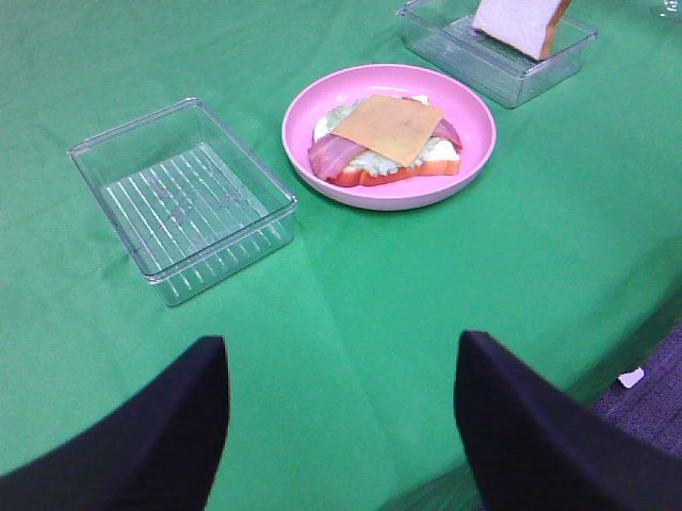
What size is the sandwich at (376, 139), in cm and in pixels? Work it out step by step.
Real span ≈ 14.5 cm
Edge pixels: (309, 149), (454, 129)
Apparent span = √((454 − 309)² + (149 − 129)²) = 146 px
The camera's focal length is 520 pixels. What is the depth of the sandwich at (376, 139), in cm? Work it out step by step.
Depth = focal length × real span / apparent span = 520 × 14.5 / 146 = 51.6 cm
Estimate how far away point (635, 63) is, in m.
0.636
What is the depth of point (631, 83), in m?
0.609
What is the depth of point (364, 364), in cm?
39.1
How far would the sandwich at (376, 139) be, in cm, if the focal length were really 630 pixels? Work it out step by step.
Depth = focal length × real span / apparent span = 630 × 14.5 / 146 = 62.6 cm
